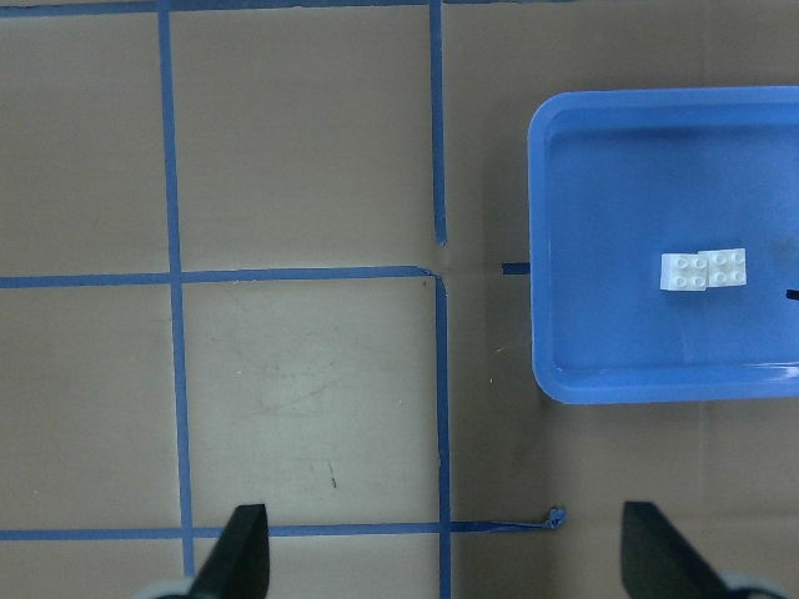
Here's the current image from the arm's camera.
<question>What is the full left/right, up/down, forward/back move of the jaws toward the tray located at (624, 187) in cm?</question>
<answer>right by 18.4 centimetres, up by 11.8 centimetres and forward by 37.7 centimetres</answer>
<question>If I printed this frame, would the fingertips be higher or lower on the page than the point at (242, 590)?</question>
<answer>higher</answer>
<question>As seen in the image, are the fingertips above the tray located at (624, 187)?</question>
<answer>no</answer>
